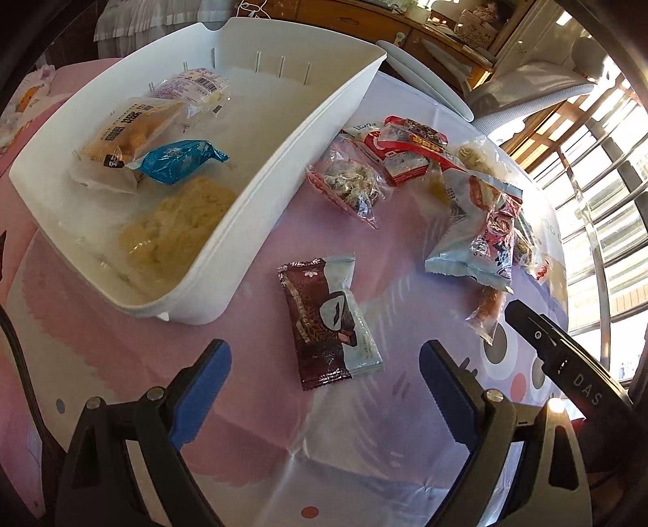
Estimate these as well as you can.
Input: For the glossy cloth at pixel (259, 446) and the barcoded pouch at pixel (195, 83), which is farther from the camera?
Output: barcoded pouch
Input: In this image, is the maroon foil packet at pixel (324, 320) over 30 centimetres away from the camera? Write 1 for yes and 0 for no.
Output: 0
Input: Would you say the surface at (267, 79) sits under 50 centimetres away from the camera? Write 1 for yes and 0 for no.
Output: 1
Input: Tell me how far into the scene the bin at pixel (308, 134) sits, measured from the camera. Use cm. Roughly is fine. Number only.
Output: 11
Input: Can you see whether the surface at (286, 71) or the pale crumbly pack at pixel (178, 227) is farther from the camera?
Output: surface at (286, 71)
